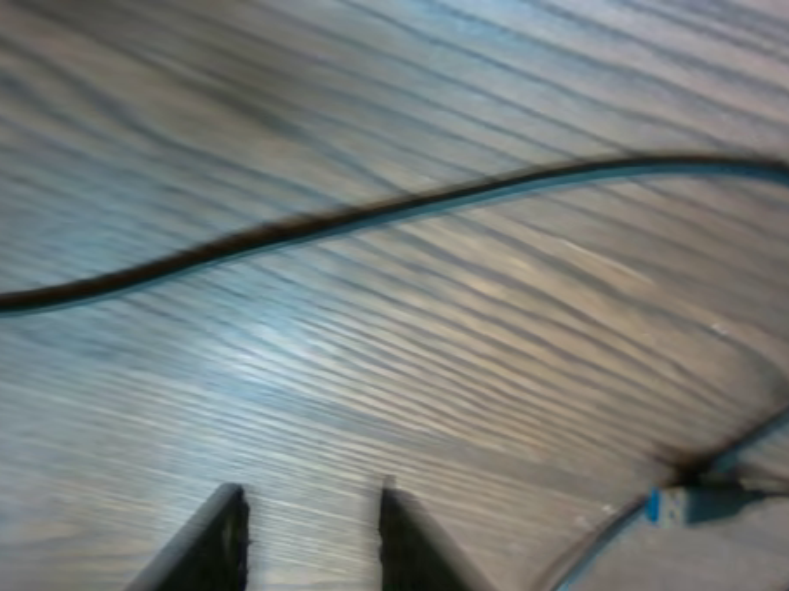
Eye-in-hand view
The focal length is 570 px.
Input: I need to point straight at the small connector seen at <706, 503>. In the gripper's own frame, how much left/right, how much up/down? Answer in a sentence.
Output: The sideways and vertical offset from the gripper's axis to the small connector seen at <706, 503> is 13.6 cm right and 7.4 cm down.
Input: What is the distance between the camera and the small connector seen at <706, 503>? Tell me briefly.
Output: 19.6 cm.
